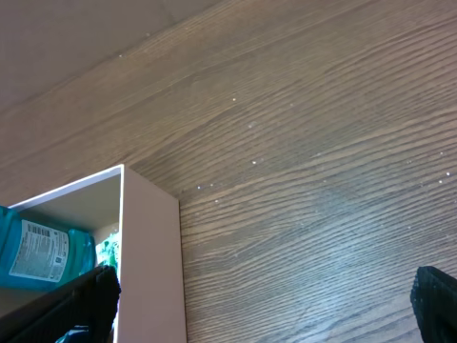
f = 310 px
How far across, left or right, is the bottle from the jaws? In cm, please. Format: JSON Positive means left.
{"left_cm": 24.0}
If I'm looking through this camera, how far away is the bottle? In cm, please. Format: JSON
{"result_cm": 30.3}
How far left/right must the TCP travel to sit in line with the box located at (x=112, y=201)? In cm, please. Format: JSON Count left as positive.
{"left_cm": 17.3}
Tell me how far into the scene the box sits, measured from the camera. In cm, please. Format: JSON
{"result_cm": 35.6}
